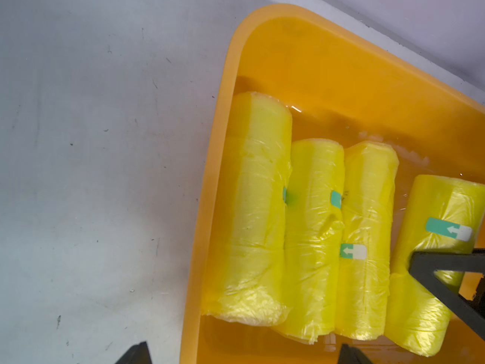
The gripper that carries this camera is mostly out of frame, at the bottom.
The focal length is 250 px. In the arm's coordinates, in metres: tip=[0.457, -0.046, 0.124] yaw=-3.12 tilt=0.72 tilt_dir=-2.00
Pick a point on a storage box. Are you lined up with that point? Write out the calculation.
Storage box: at (367, 75)
Where the gripper would land if lowered straight down: (207, 313)
Offset right in the picture ≈ 0.108 m
Offset up in the picture ≈ 0.170 m
Picture right, in the arm's axes = (cos(yaw), sin(yaw)) = (cos(-3.12), sin(-3.12)) = (-1.000, -0.022)
Picture up, in the arm's axes = (-sin(yaw), cos(yaw)) = (0.022, -1.000)
Move = offset right × picture right + offset up × picture up = 0.108 × (-1.000, -0.022) + 0.170 × (0.022, -1.000) = (-0.104, -0.172) m
New position = tip + move = (0.457, -0.046) + (-0.104, -0.172) = (0.353, -0.218) m
Distance to move = √((-0.104)² + (-0.172)²) = 0.201 m
Lined up (within 0.02 m)? 0.201 ≥ 0.02, so no
